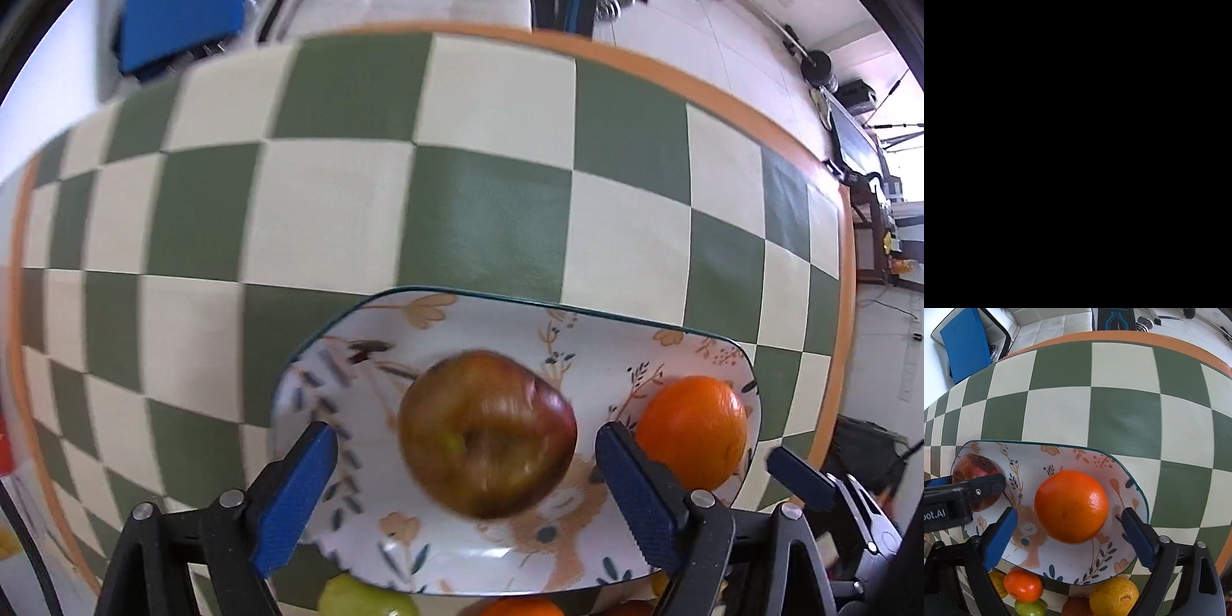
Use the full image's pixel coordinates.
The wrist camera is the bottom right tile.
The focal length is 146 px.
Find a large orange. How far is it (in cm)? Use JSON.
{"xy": [1071, 506], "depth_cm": 10.0}
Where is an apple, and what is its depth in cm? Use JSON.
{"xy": [975, 471], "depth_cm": 12.3}
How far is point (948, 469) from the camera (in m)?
0.225
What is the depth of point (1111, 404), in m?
0.139
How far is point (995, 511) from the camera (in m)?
0.180
